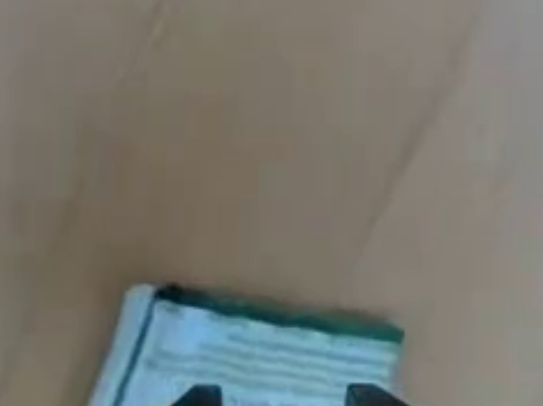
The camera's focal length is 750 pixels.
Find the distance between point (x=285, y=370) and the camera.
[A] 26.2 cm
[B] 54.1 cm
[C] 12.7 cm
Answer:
C
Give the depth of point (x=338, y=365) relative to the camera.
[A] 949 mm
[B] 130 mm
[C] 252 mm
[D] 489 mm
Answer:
B
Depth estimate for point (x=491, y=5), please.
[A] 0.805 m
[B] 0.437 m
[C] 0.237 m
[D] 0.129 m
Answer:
D
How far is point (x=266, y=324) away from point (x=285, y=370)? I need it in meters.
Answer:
0.009 m.
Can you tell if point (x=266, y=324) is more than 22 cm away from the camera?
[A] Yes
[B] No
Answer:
B
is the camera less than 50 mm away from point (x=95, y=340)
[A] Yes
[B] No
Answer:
B
